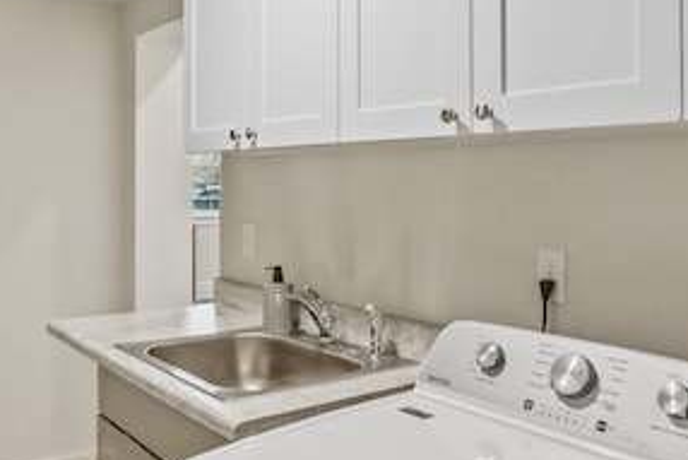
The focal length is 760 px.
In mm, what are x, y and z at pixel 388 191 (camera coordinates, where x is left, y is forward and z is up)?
(-118, 2094, 109)

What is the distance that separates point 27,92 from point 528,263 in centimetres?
257

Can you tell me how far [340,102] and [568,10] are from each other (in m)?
0.62

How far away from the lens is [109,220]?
3.65m

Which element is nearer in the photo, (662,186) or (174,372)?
(662,186)

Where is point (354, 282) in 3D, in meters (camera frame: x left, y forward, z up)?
(-0.03, 2.21, -0.15)

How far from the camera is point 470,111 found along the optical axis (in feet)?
4.76

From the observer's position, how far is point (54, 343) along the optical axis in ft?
11.5

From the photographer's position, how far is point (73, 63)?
349 cm

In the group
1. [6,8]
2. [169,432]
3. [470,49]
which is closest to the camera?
[470,49]

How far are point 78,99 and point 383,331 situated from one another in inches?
86.7

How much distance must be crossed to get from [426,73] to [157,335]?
114 centimetres

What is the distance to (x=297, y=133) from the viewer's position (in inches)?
74.8

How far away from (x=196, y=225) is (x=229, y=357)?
2.16 meters

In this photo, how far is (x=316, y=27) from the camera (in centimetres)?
182

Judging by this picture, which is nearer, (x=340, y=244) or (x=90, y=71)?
(x=340, y=244)

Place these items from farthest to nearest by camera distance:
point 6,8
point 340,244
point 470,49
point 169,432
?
point 6,8, point 340,244, point 169,432, point 470,49

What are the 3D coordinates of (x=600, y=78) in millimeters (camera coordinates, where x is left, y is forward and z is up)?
(-409, 1237, 246)

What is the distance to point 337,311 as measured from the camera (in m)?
2.21

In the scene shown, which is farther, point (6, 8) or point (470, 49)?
point (6, 8)

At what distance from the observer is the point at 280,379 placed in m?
2.21

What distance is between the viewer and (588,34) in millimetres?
1249

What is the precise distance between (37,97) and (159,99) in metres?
0.56
